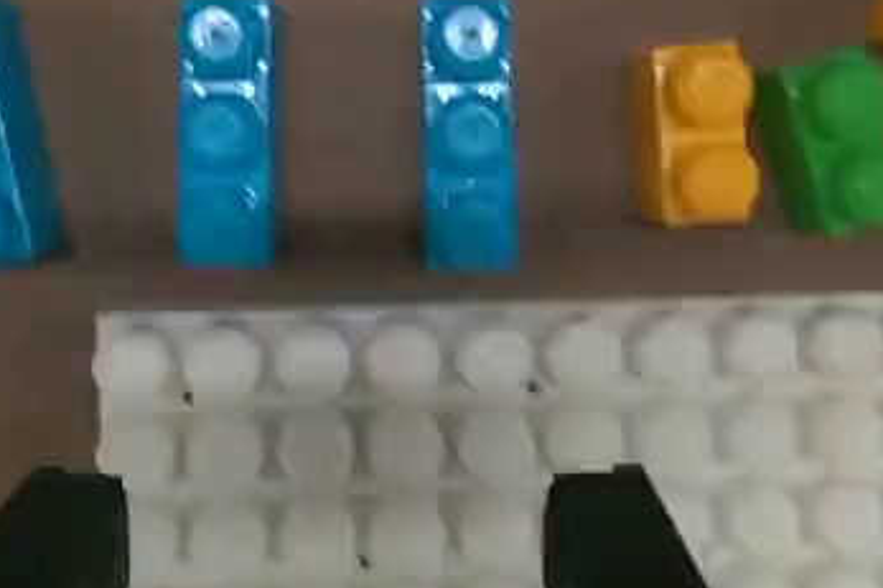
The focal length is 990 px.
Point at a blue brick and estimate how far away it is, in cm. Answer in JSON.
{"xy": [230, 29], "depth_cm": 33.2}
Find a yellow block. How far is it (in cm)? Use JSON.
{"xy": [688, 90], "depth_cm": 32.7}
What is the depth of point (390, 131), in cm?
37.7
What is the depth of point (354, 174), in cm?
37.7
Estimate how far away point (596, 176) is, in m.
0.380
